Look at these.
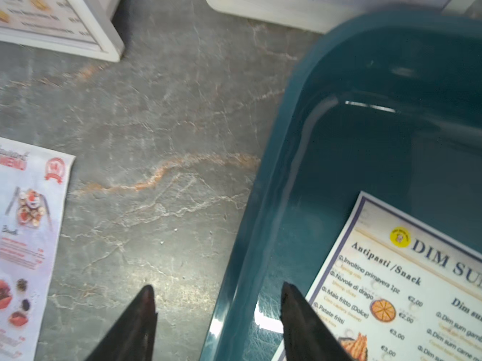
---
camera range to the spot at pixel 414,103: 182 millimeters
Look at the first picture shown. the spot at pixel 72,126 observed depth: 204 millimeters
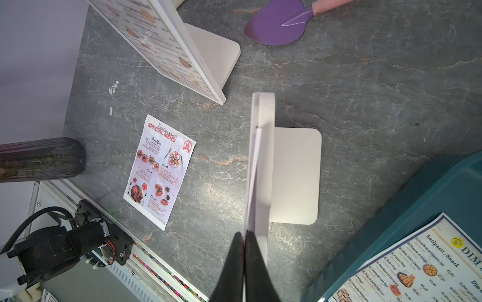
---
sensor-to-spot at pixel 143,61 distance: 377 millimeters
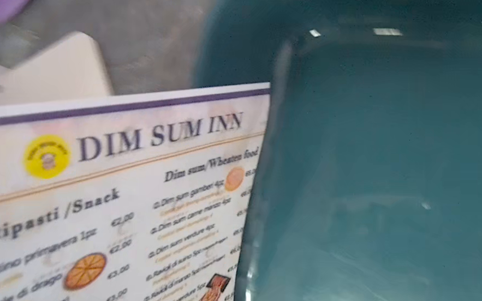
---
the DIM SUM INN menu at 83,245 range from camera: 143 millimeters
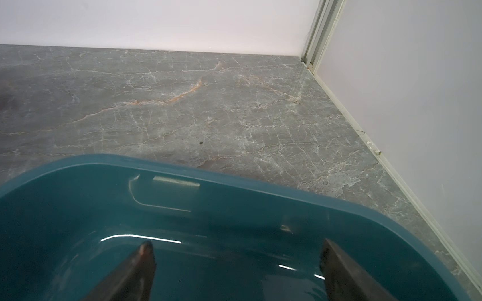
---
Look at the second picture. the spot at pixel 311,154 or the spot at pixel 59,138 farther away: the spot at pixel 59,138
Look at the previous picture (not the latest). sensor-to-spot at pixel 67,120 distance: 126 millimeters
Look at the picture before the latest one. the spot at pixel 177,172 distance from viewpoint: 166 millimeters
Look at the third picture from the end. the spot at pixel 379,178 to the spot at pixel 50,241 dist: 598 millimeters
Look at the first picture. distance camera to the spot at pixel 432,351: 188 millimeters
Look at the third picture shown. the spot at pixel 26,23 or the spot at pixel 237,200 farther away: the spot at pixel 26,23
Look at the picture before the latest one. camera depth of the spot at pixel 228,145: 182 millimeters
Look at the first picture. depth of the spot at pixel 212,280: 199 millimeters
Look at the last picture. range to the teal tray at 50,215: 120 millimeters
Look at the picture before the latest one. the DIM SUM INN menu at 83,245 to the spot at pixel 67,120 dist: 45 millimeters
